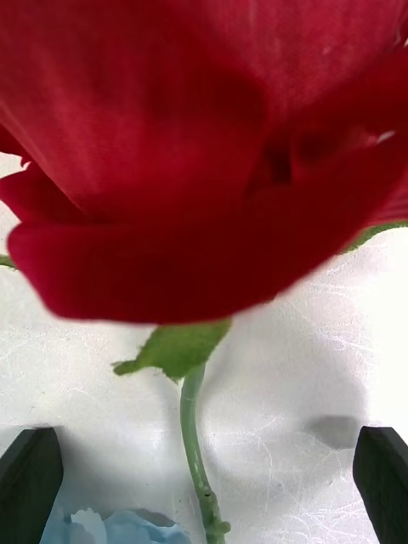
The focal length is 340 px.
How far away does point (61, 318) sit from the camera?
0.315ft

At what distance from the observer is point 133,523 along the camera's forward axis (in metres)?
0.108

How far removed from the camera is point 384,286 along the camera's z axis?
0.098 meters

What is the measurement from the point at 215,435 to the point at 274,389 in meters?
0.024

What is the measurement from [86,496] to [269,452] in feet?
0.202

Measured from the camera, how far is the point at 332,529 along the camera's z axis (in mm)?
115

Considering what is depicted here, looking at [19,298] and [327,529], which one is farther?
[327,529]

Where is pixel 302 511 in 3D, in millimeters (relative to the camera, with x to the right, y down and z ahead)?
(35, 82, 113)

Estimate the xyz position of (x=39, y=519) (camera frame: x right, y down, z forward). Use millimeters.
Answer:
(-42, 65, 87)

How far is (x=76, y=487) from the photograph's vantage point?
108mm

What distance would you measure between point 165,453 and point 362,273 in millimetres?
83

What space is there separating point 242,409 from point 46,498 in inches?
2.39

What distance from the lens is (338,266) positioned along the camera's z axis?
0.096 m

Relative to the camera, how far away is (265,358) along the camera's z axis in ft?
0.331

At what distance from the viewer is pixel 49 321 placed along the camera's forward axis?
0.096 meters
